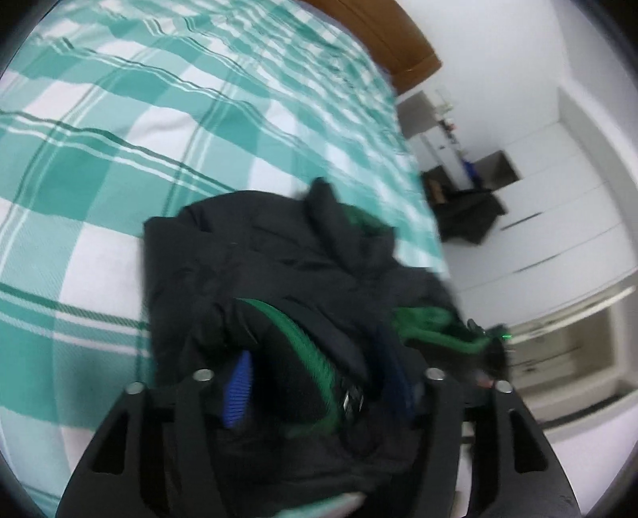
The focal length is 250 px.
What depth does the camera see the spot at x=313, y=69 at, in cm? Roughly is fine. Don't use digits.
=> Seventy-two centimetres
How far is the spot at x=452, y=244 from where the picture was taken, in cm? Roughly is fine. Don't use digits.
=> Two hundred twenty-four centimetres
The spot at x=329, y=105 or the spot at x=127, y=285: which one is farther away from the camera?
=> The spot at x=329, y=105
